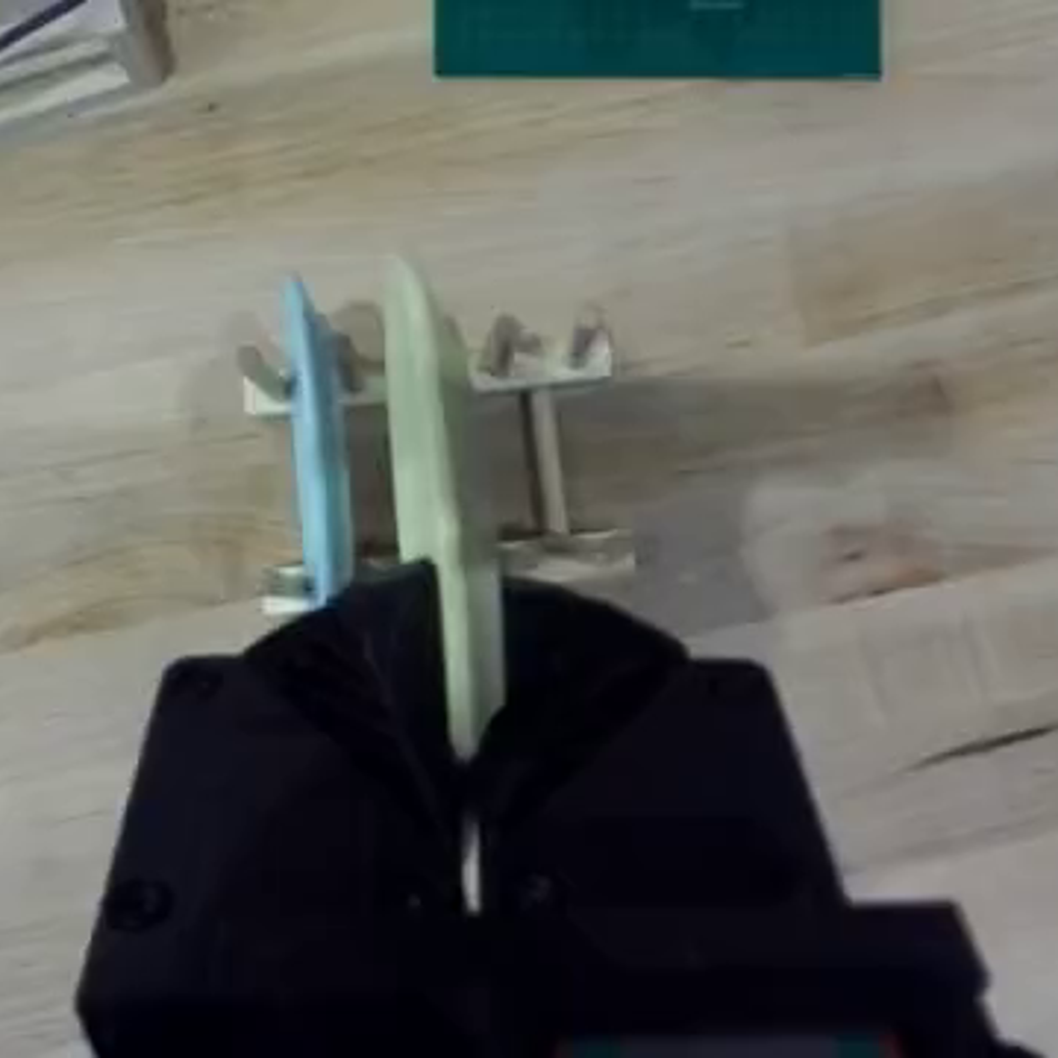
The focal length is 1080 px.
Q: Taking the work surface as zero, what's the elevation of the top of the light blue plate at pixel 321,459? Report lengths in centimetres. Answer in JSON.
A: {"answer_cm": 11.1}
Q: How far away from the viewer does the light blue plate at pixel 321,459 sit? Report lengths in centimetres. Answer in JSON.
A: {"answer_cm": 26.9}
